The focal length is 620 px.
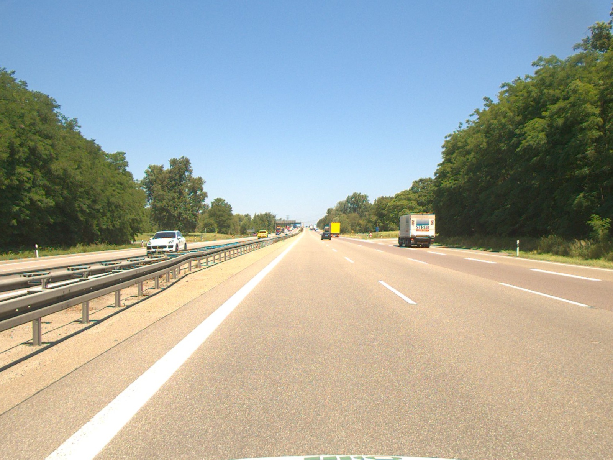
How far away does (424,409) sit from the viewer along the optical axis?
17.5 ft

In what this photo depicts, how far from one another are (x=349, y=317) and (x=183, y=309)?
336 cm

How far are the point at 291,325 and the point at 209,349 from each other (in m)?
2.36

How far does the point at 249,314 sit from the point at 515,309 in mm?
5337

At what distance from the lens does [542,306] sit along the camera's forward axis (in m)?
13.0

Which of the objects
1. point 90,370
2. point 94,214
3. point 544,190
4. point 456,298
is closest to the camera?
point 90,370

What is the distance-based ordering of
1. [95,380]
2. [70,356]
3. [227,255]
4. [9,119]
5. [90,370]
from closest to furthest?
[95,380] → [90,370] → [70,356] → [227,255] → [9,119]

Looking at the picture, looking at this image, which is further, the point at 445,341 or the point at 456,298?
the point at 456,298

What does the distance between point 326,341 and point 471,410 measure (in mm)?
3497

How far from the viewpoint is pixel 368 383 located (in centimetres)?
624

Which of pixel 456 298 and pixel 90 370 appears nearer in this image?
pixel 90 370

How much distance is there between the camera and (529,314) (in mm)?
11647

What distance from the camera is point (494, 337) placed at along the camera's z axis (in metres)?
9.20

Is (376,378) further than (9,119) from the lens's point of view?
No

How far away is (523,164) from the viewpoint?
53377 millimetres

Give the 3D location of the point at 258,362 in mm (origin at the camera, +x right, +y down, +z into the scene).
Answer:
(-551, 1467, 7202)

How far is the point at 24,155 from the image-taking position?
54.2 metres

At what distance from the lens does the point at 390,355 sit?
7.69 metres

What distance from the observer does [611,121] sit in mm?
39400

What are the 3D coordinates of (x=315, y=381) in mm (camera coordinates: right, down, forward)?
(96, 1486, 6375)

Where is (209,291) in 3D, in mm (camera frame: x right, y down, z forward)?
(-2477, 1493, 15908)

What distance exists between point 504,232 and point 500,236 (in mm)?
585

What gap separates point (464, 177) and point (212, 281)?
187 ft
